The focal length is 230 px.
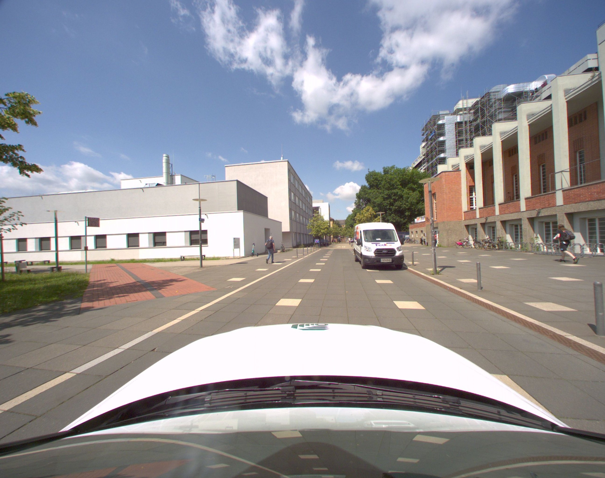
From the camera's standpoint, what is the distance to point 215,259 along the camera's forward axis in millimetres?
19496

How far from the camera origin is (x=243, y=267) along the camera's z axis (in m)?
12.5

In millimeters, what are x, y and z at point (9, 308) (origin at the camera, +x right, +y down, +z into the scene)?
(-6865, 1623, 5229)

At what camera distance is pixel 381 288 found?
670cm

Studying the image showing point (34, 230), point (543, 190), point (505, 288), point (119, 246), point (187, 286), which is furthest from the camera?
point (34, 230)

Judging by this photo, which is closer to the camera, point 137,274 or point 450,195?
point 137,274

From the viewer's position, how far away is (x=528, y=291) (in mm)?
5876

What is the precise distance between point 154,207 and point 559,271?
106 ft

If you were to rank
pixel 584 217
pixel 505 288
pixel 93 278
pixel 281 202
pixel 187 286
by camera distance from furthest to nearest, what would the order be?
1. pixel 281 202
2. pixel 584 217
3. pixel 93 278
4. pixel 187 286
5. pixel 505 288

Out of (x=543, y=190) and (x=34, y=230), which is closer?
(x=543, y=190)

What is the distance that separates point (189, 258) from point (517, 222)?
29.8m

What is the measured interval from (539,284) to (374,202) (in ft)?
169

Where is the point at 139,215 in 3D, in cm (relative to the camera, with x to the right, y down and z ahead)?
(-1927, -250, 2614)

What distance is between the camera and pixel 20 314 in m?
4.77

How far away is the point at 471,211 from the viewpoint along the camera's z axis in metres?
25.0

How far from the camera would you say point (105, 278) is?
10.2 metres

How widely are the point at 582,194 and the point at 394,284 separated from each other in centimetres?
1560

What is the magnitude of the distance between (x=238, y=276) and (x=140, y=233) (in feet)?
67.8

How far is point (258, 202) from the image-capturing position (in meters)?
30.8

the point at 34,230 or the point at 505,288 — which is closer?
the point at 505,288

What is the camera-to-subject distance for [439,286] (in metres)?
6.92

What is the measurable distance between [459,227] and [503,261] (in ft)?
54.5

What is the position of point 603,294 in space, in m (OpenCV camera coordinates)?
(6.91, 1.30, 5.27)
